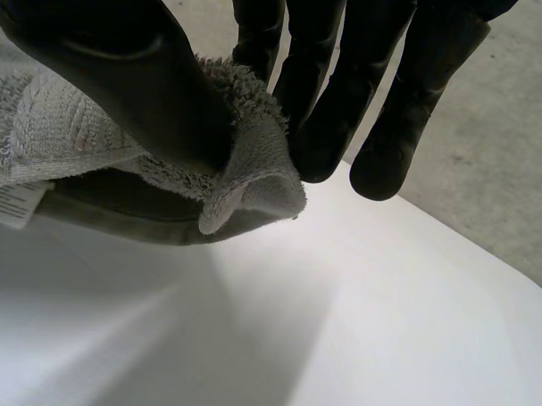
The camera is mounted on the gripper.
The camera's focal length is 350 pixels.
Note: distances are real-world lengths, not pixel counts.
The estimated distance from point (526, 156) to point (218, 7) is 61.2 cm.
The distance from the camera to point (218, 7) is 68.7 cm.
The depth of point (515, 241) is 59.6 cm.
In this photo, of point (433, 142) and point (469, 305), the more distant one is point (433, 142).
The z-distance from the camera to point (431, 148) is 60.7 cm.
